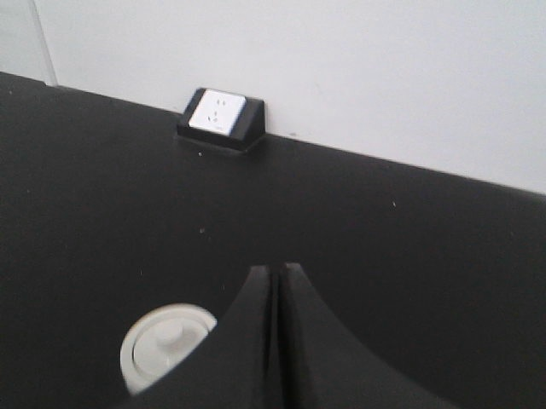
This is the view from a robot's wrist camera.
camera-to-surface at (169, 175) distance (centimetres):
69.2
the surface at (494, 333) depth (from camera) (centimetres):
44.2
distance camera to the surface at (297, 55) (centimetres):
71.1
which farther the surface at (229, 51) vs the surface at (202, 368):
surface at (229, 51)
